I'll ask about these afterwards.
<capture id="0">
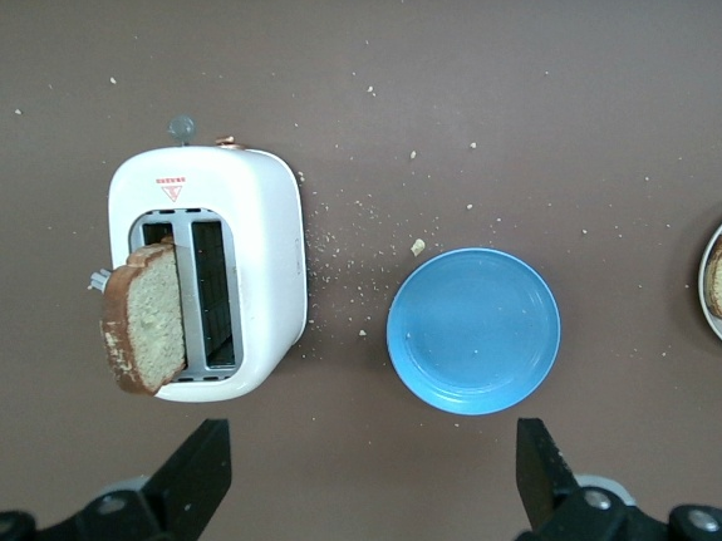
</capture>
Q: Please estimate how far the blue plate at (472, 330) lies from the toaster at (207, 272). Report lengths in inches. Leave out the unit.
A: 11.9
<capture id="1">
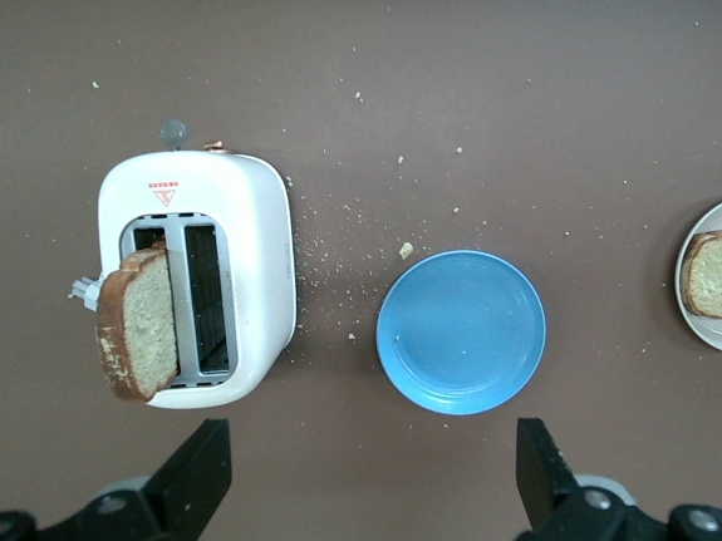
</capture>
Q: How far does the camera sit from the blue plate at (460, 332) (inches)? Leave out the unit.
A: 23.0
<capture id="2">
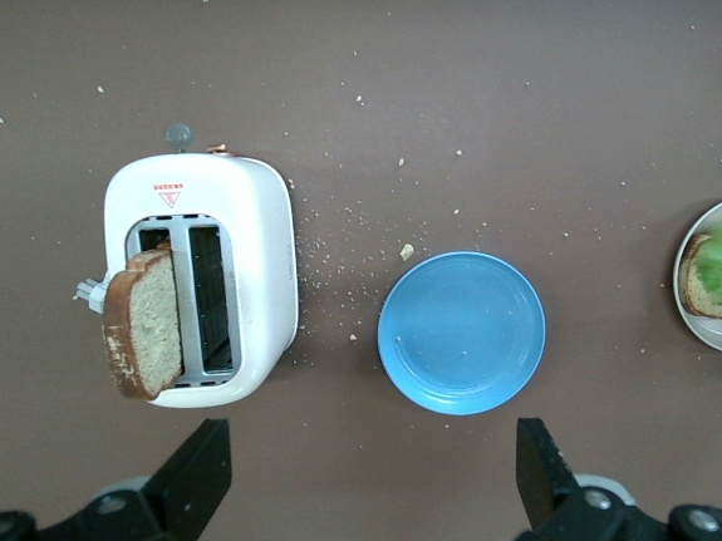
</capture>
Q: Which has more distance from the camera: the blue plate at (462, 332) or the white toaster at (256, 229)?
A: blue plate
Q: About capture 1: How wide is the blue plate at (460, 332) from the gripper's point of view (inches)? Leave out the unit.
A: 7.9
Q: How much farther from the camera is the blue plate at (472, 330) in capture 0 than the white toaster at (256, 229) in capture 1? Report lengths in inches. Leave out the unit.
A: 6.2
